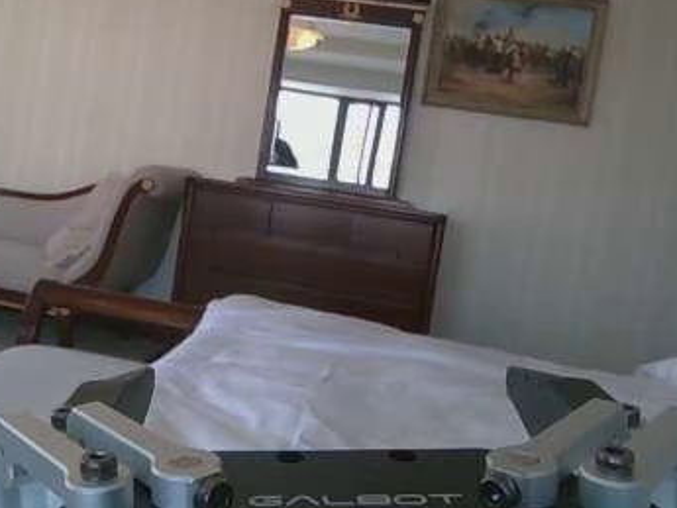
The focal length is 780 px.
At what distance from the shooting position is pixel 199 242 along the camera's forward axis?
11.226 ft

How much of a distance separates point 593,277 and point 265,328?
2528 millimetres

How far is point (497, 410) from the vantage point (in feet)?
4.221

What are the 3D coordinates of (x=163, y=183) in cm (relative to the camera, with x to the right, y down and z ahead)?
(-74.6, -30.1, 324.4)

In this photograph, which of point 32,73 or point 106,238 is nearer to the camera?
point 106,238

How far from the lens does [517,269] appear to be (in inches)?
149.34

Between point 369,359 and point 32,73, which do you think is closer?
point 369,359

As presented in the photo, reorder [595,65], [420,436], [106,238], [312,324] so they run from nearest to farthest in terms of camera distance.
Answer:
1. [420,436]
2. [312,324]
3. [106,238]
4. [595,65]

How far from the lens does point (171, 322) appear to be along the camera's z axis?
1909 millimetres

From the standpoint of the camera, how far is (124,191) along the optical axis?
3164 millimetres

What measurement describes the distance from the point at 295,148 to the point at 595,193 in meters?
1.453

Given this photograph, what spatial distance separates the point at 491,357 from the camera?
172.2 centimetres

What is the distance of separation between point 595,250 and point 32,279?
8.473ft

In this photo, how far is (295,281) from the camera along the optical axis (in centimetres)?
339.4

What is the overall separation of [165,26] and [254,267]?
1398 millimetres

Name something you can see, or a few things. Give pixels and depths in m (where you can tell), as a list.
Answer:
- mirror [340,93]
- dresser [307,250]: 3.380 m

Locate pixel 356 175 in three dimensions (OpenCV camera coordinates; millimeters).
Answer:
(82, -388, 3800)

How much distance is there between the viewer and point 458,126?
3765mm
